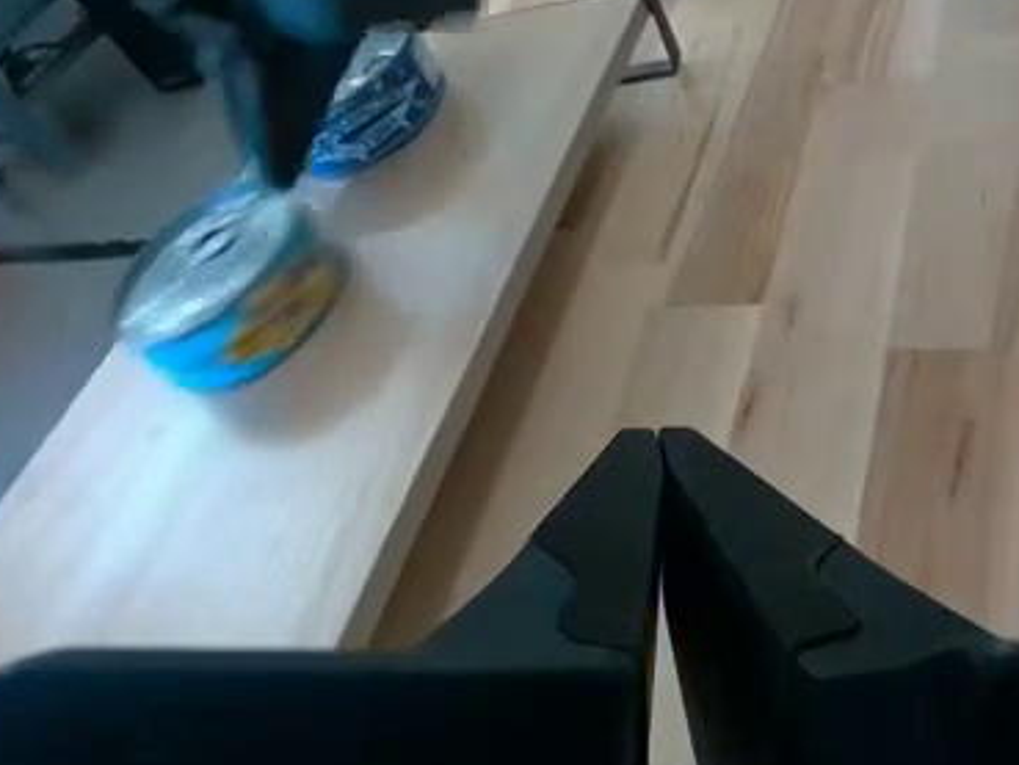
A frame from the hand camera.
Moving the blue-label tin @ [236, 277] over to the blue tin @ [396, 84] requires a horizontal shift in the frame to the right.
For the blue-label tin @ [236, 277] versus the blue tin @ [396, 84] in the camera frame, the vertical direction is down.
